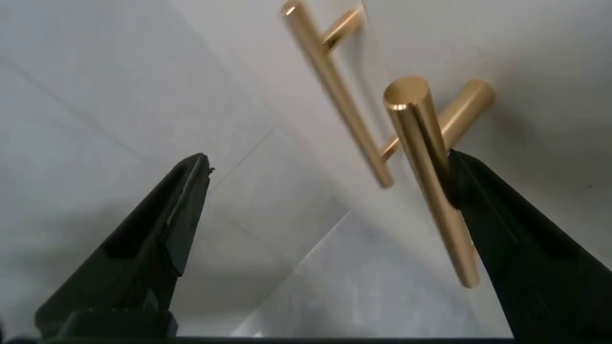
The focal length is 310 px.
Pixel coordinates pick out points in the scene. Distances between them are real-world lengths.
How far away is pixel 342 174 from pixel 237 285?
48.4 centimetres

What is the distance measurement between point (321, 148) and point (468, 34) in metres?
0.403

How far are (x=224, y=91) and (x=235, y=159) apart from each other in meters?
0.145

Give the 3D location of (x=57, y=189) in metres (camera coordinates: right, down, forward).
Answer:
(-0.398, 0.031, 0.496)

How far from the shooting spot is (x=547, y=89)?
0.371ft

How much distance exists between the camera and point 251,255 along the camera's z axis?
80.2 cm

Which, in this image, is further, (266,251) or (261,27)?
(266,251)

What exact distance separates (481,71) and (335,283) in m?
0.793

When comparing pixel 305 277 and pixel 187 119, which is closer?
pixel 187 119

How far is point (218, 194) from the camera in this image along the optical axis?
0.660 meters

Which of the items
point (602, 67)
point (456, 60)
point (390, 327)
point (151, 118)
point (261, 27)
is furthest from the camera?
point (390, 327)

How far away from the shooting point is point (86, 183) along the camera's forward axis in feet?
1.691

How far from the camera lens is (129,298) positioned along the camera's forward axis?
6.6 cm

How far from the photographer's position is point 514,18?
0.103 metres

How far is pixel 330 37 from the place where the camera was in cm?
15.9

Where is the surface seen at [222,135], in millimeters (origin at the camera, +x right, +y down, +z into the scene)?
(-158, -68, 598)

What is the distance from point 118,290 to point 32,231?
61.6cm

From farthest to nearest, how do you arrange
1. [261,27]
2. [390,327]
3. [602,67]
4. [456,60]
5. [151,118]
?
[390,327]
[151,118]
[261,27]
[456,60]
[602,67]

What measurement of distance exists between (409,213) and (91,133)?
48.8cm

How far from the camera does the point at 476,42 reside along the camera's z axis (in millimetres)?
121

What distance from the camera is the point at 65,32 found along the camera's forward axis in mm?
411

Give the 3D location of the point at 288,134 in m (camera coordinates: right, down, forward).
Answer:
(-0.035, -0.077, 0.666)

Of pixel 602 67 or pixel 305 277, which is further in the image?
pixel 305 277
